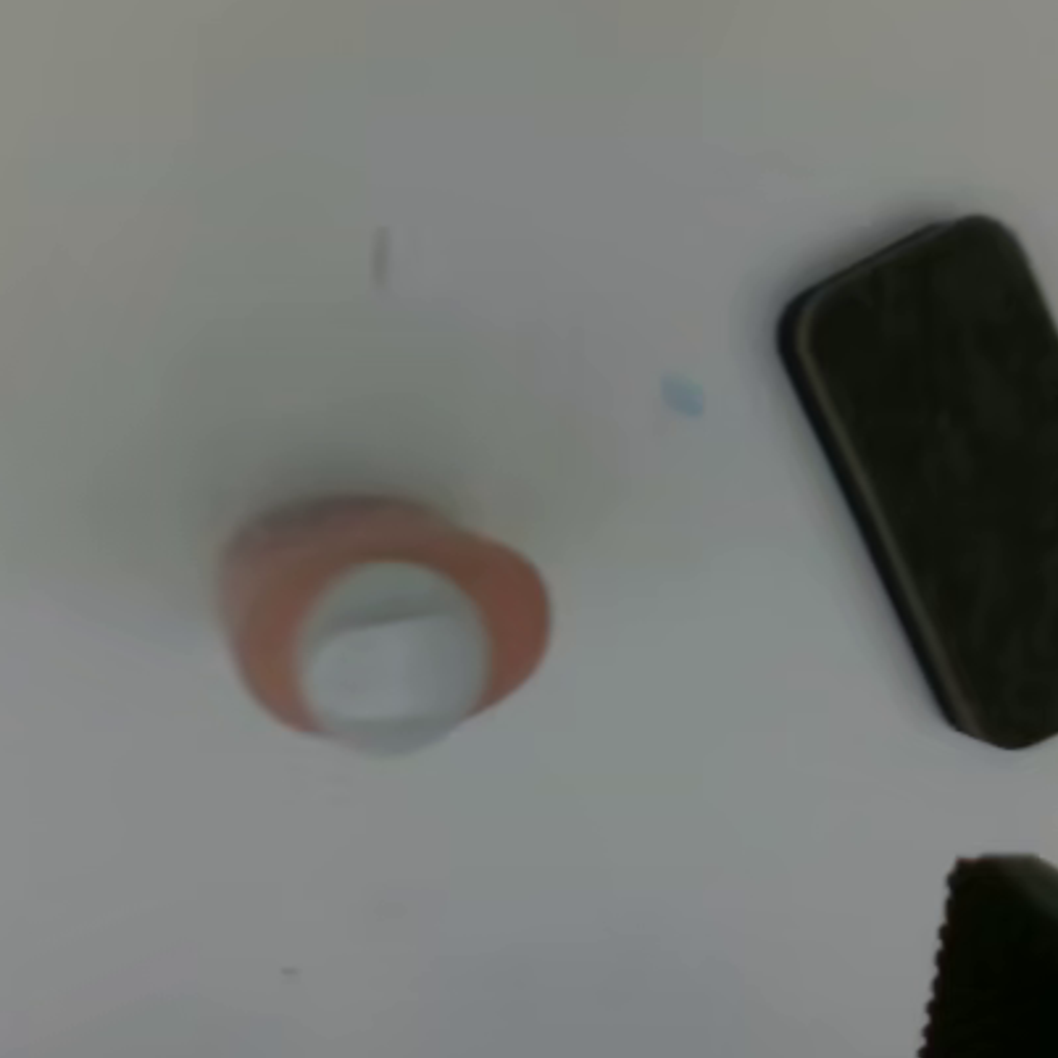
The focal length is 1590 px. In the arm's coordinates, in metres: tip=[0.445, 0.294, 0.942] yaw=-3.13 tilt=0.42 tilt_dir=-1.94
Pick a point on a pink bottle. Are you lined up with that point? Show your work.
Pink bottle: pixel (380, 630)
Going straight down, the gripper lands at: (224, 657)
Error right in the image ≈ 0.015 m
Error up in the image ≈ 0.014 m
Image right, in the arm's axes = (cos(yaw), sin(yaw)) = (cos(-3.13), sin(-3.13)) = (-1.000, -0.012)
Image up, in the arm's axes = (-sin(yaw), cos(yaw)) = (0.012, -1.000)
Move = error right · image right + error up · image up = 0.015 · (-1.000, -0.012) + 0.014 · (0.012, -1.000) = (-0.015, -0.014) m
New position = tip + move = (0.445, 0.294) + (-0.015, -0.014) = (0.430, 0.280) m
Length of the move = √((-0.015)² + (-0.014)²) = 0.021 m
Lined up (within 0.02 m)? 0.021 ≥ 0.02, so no
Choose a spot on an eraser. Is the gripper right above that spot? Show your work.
Eraser: pixel (985, 509)
Going straight down, the gripper lands at: (224, 657)
Error right in the image ≈ 0.165 m
Error up in the image ≈ 0.029 m
Image right, in the arm's axes = (cos(yaw), sin(yaw)) = (cos(-3.13), sin(-3.13)) = (-1.000, -0.012)
Image up, in the arm's axes = (-sin(yaw), cos(yaw)) = (0.012, -1.000)
Move = error right · image right + error up · image up = 0.165 · (-1.000, -0.012) + 0.029 · (0.012, -1.000) = (-0.165, -0.031) m
New position = tip + move = (0.445, 0.294) + (-0.165, -0.031) = (0.280, 0.263) m
Length of the move = √((-0.165)² + (-0.031)²) = 0.168 m
Lined up (within 0.02 m)? 0.168 ≥ 0.02, so no
